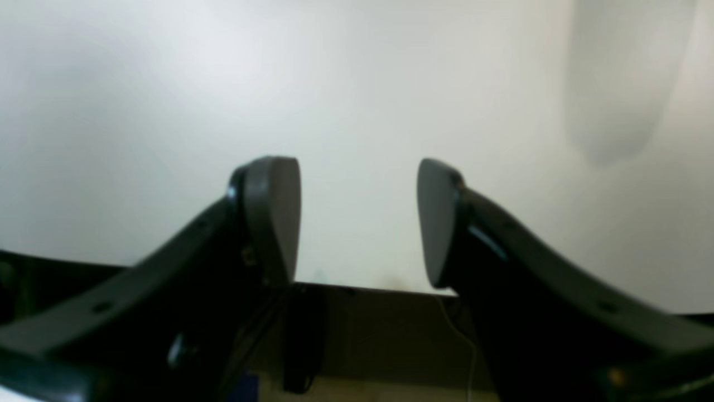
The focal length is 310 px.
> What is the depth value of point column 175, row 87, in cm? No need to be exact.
20
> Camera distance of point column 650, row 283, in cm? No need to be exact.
21
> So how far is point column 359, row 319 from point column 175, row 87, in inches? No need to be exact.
33
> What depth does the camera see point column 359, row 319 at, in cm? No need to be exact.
92
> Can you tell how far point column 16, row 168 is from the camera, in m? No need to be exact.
0.20
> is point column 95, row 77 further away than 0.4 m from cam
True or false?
false
